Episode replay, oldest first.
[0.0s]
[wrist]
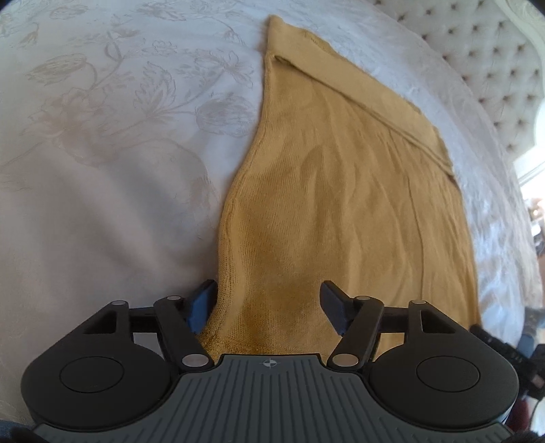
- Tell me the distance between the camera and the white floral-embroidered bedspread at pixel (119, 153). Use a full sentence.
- The photo places the white floral-embroidered bedspread at pixel (119, 153) at a depth of 14.6cm.
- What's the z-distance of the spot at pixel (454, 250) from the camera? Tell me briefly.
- The scene depth at the spot at pixel (454, 250) is 28.7cm.
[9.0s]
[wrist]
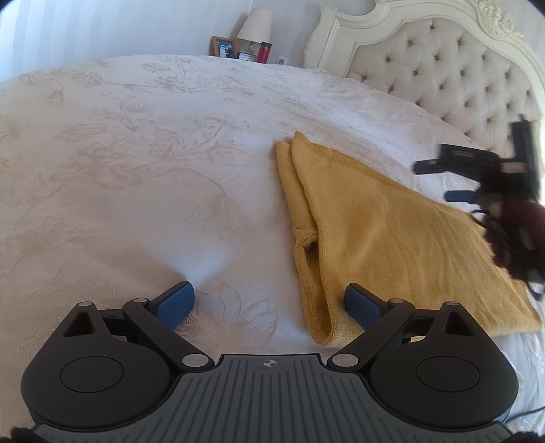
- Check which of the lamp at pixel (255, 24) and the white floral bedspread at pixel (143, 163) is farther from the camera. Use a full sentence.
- Between the lamp at pixel (255, 24) and the white floral bedspread at pixel (143, 163), the object deeper in the scene is the lamp.
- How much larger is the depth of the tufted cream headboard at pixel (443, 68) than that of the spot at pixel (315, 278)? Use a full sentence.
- The additional distance from the camera to the tufted cream headboard at pixel (443, 68), beyond the spot at pixel (315, 278), is 73.7cm.
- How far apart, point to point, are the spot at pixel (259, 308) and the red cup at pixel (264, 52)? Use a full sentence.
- A straight line from the spot at pixel (259, 308) to the red cup at pixel (264, 52) would be 146.0cm long.
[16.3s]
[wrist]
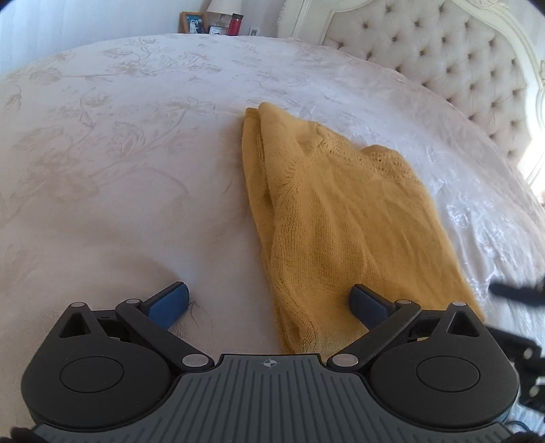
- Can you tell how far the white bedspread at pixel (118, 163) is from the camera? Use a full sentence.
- Along the camera's viewing axis, the white bedspread at pixel (118, 163) is 17.9cm out.
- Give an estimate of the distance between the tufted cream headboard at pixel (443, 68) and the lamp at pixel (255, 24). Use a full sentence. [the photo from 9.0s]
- The distance from the tufted cream headboard at pixel (443, 68) to the lamp at pixel (255, 24) is 112.3cm.
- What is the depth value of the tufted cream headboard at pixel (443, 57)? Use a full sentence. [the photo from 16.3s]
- Looking through the camera, the tufted cream headboard at pixel (443, 57) is about 83.9cm away.
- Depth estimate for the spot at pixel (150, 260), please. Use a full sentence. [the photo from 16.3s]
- The distance between the lens and the spot at pixel (150, 260) is 13.4cm.
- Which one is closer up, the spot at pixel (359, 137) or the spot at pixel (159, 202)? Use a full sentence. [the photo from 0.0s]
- From the camera's viewpoint, the closer of the spot at pixel (359, 137) and the spot at pixel (159, 202) is the spot at pixel (159, 202).
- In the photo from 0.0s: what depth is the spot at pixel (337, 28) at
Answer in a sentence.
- The distance between the camera and the spot at pixel (337, 28) comes out to 48.3cm.
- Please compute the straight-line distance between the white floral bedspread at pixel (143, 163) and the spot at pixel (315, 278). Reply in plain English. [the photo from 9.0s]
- Straight-line distance, the white floral bedspread at pixel (143, 163) to the spot at pixel (315, 278): 17.3cm.
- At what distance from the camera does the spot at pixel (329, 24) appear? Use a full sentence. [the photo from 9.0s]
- The spot at pixel (329, 24) has a depth from the camera of 109.8cm.
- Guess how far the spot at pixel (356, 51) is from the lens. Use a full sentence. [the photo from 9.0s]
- From the lens, the spot at pixel (356, 51) is about 111.0cm away.
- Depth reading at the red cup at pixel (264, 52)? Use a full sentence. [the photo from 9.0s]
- From where the picture was taken, the red cup at pixel (264, 52) is about 117.2cm away.
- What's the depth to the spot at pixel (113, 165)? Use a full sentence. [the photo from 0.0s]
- In camera coordinates, the spot at pixel (113, 165) has a depth of 14.1cm.
